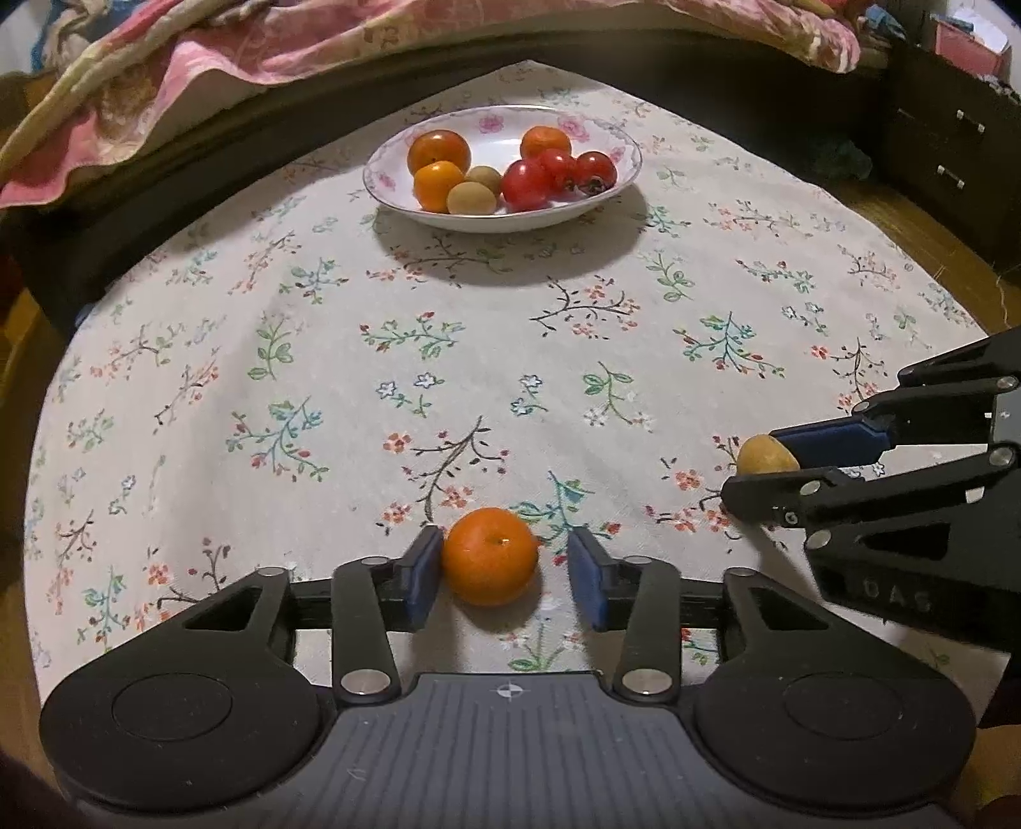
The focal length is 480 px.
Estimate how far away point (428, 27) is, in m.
0.306
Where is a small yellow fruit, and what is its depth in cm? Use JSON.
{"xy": [764, 453], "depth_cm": 15.9}
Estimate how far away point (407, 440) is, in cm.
19.6
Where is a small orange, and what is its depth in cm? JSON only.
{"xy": [491, 551], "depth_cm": 13.8}
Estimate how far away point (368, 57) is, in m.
0.292
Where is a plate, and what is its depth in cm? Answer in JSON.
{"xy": [494, 131], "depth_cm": 32.5}
